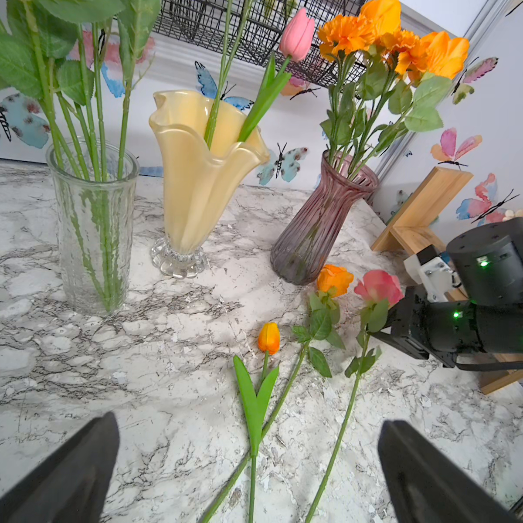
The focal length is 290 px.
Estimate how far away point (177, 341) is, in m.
0.40
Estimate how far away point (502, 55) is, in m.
0.69
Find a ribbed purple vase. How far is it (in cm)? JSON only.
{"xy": [300, 251], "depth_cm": 51.2}
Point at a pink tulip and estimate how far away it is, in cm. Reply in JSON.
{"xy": [297, 37], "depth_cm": 32.2}
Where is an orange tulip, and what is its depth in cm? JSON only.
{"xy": [271, 336], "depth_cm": 42.0}
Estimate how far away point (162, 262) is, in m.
0.46
